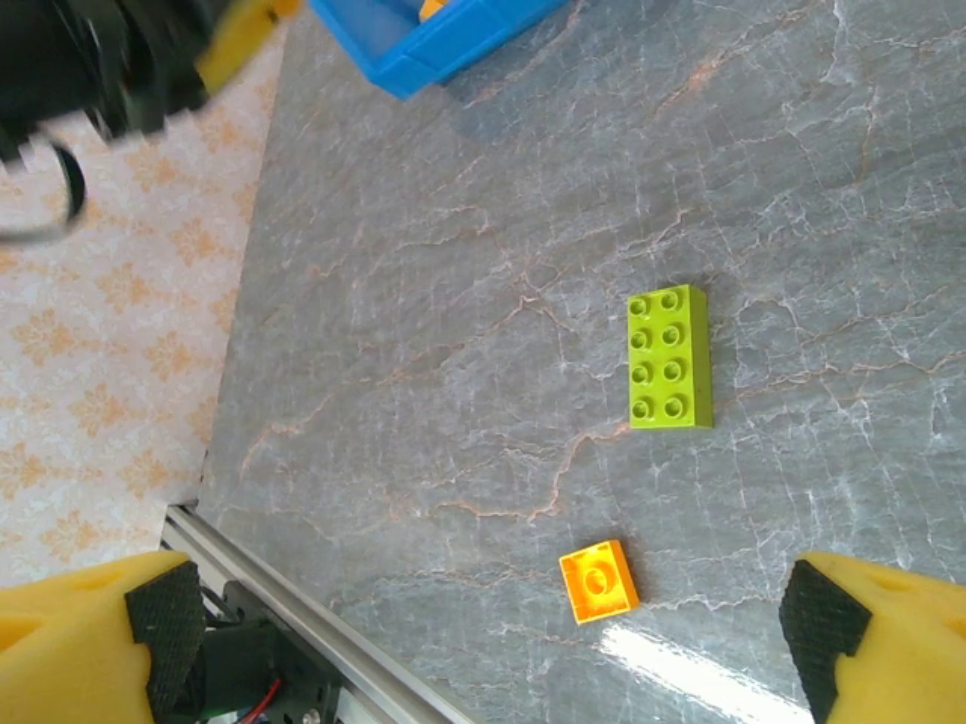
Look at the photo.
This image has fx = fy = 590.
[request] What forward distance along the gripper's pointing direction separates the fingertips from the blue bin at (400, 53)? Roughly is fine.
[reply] 38 cm.
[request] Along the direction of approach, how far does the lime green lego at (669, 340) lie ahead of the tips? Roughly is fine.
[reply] 17 cm.
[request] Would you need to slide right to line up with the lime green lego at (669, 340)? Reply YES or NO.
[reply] YES.
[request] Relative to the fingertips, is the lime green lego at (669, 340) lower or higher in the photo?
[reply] Higher.
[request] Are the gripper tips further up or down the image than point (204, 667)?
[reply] Up.
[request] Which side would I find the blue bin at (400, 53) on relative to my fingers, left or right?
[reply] Left.
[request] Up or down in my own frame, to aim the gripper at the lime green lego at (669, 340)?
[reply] Down.
